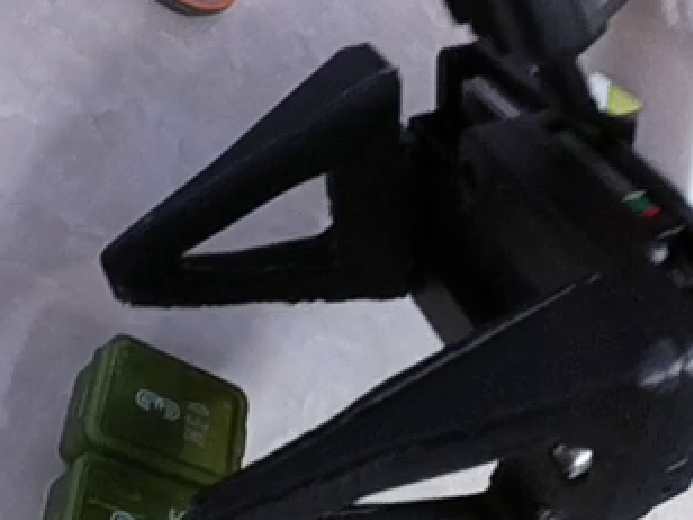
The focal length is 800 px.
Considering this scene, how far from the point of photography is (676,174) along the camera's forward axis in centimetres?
13.6

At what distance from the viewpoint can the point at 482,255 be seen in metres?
0.165

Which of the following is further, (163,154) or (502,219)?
(163,154)

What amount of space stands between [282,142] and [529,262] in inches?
2.25

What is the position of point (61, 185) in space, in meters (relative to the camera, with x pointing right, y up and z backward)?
(-0.082, 0.022, -0.220)

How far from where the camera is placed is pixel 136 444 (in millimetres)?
168

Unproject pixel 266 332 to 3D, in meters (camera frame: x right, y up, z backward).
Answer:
(-0.024, -0.022, -0.242)

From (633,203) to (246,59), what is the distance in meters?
0.202

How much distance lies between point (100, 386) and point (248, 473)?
64 millimetres

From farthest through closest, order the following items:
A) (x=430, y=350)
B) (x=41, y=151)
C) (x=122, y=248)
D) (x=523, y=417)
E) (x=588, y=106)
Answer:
(x=430, y=350) > (x=41, y=151) > (x=122, y=248) > (x=588, y=106) > (x=523, y=417)

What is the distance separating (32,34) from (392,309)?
0.156m

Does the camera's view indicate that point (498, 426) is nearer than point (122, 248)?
Yes

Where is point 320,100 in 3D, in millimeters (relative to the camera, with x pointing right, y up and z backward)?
(-6, 34, -169)

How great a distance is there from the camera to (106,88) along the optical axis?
0.248 metres

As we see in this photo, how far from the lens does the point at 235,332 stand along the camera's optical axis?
234mm

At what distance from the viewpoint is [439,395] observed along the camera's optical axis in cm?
11.5

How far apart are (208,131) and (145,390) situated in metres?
0.118

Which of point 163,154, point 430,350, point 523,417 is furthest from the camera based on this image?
point 430,350

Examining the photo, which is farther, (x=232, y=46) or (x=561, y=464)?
(x=232, y=46)

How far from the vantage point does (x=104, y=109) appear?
0.799ft

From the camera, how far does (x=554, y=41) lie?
0.375ft

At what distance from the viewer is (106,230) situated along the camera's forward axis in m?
0.223

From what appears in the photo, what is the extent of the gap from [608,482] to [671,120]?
6.5cm
